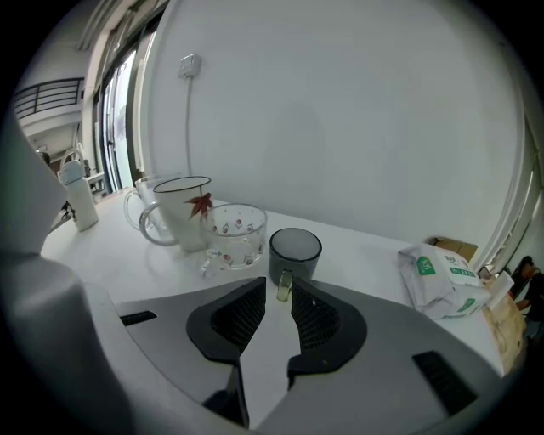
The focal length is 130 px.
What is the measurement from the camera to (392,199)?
0.33 metres

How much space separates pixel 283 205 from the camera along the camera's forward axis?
0.42 meters

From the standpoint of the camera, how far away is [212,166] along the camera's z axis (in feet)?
1.40

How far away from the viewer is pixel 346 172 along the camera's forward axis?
334 millimetres

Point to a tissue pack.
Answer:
(441, 276)

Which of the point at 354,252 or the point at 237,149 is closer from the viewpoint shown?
the point at 354,252

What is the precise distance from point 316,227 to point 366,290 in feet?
0.50

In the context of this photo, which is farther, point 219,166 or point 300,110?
point 219,166

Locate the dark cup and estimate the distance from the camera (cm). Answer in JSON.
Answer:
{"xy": [294, 251], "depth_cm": 11.8}

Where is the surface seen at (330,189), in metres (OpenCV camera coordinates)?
(0.163, -0.080, 0.367)

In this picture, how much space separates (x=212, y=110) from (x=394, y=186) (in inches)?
25.46

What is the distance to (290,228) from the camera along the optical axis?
14.9 centimetres

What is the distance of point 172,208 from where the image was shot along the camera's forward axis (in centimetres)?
12.1

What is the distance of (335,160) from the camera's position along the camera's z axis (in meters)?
0.33

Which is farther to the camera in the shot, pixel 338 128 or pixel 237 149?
pixel 237 149

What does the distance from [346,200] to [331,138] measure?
18.9 centimetres

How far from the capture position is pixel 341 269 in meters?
0.16

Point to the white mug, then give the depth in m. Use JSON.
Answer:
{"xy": [184, 212], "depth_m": 0.129}

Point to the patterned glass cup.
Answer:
[236, 234]

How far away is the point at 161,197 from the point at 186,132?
469mm

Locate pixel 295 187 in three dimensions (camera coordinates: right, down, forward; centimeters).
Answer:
(5.9, -9.0, 39.0)
